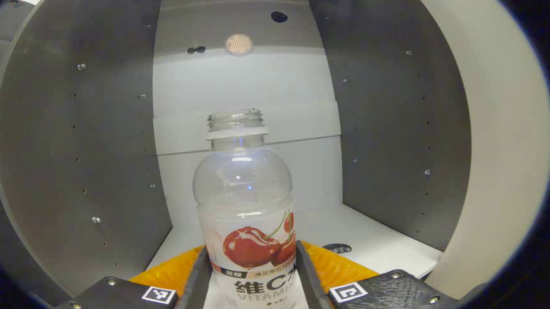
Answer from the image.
<question>Estimate how far from the lens the spot at (408, 91) is.</question>
<answer>20.7 cm</answer>
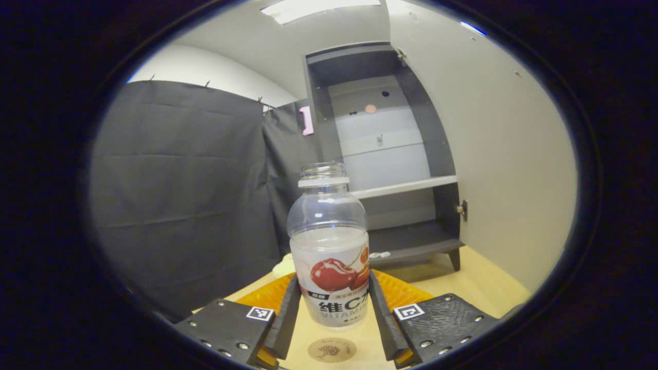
<question>Estimate how far from the lens the spot at (406, 77) is.</question>
<answer>47.3 cm</answer>
